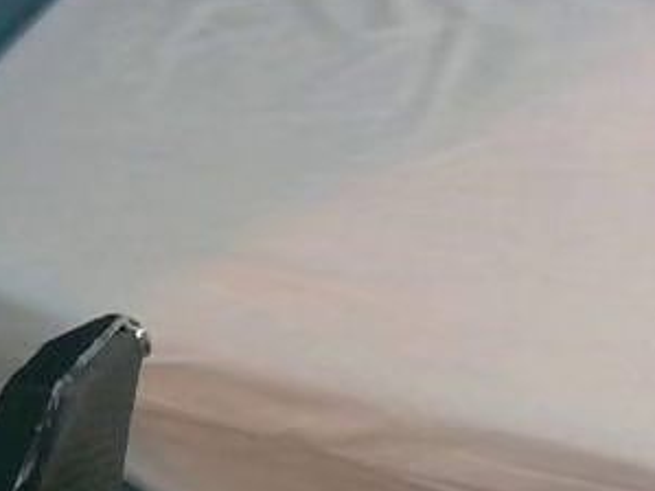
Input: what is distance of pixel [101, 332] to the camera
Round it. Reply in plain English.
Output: Its depth is about 10 centimetres.
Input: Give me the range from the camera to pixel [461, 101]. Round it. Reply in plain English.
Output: It's about 66 centimetres away.
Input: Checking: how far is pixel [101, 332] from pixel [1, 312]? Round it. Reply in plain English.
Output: I'd say 54 centimetres.
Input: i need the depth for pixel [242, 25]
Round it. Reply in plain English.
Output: Roughly 79 centimetres from the viewpoint.
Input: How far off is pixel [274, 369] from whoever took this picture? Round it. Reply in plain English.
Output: The camera is 53 centimetres from pixel [274, 369].
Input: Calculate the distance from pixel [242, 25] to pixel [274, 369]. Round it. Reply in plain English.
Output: Best guess: 37 centimetres.
